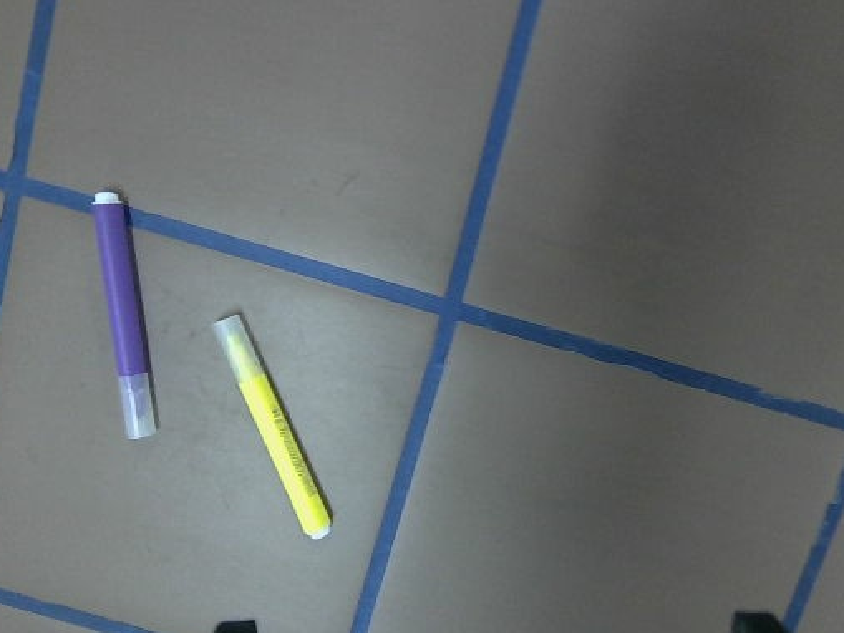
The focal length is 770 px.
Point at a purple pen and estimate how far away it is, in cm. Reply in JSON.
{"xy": [111, 217], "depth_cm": 40.3}
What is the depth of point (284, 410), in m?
0.431
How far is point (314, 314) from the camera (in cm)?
42.2
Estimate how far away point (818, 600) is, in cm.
44.9
